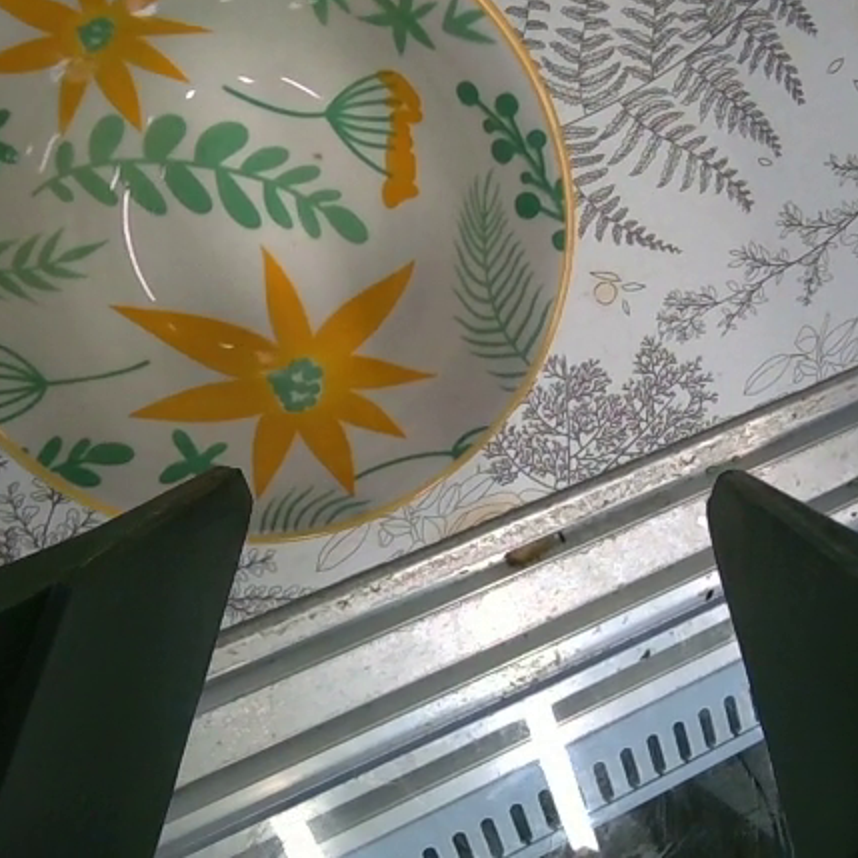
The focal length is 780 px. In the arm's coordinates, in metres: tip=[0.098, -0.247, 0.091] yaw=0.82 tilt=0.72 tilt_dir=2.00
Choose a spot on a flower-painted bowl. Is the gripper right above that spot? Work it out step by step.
Flower-painted bowl: at (231, 209)
Spot straight below the gripper: (449, 460)
Error right in the image ≈ -0.041 m
Error up in the image ≈ 0.052 m
Image right, in the arm's axes = (cos(yaw), sin(yaw)) = (cos(0.82), sin(0.82)) = (0.682, 0.731)
Image up, in the arm's axes = (-sin(yaw), cos(yaw)) = (-0.731, 0.682)
Move = error right × image right + error up × image up = -0.041 × (0.682, 0.731) + 0.052 × (-0.731, 0.682) = (-0.066, 0.005) m
Goal = tip + move = (0.098, -0.247) + (-0.066, 0.005) = (0.032, -0.242) m
Length of the move = √((-0.066)² + 0.005²) = 0.066 m
Lined up (within 0.02 m)? 0.066 ≥ 0.02, so no
